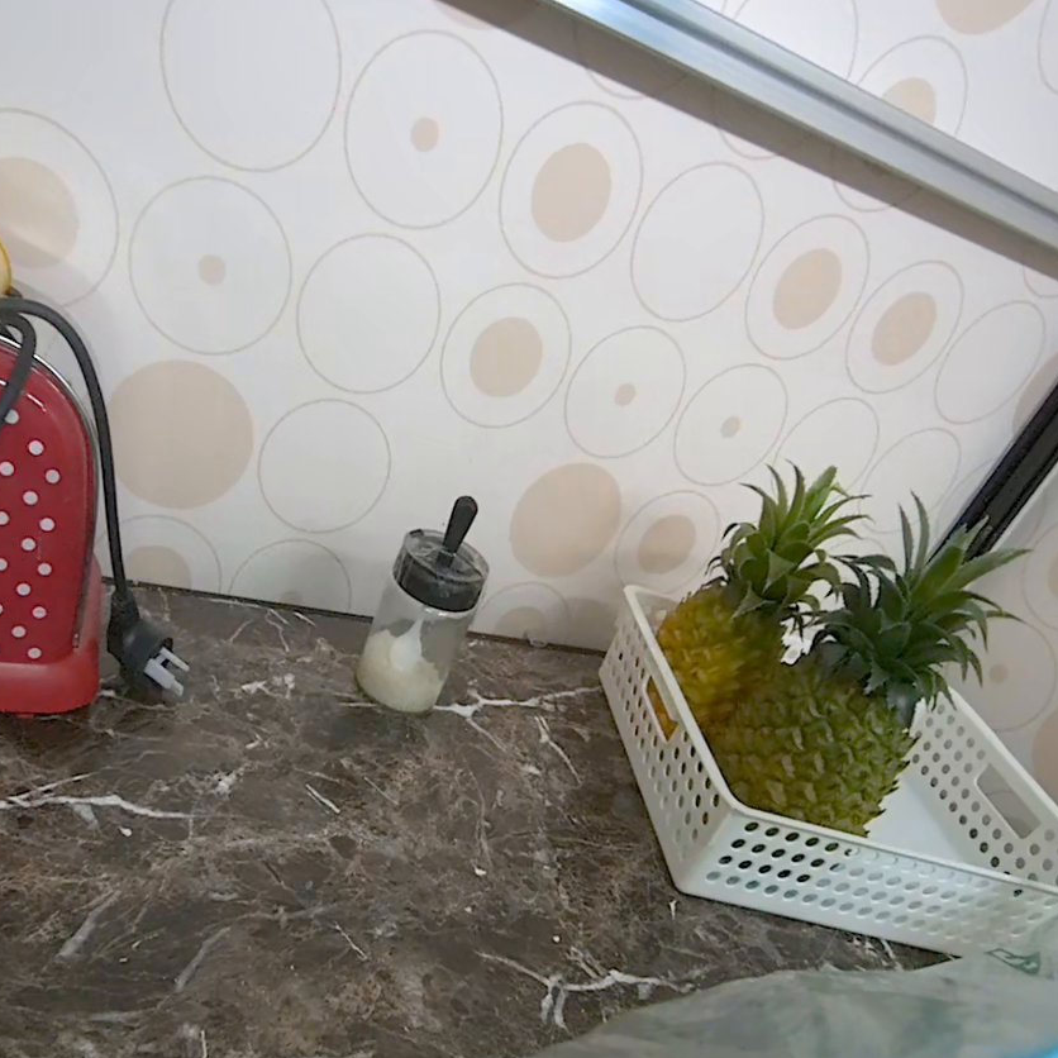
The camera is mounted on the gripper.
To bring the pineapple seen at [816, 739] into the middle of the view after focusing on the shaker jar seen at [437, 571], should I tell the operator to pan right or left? right
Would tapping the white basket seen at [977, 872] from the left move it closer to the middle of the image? no
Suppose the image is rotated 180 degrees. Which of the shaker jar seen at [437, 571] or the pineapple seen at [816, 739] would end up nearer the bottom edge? the shaker jar
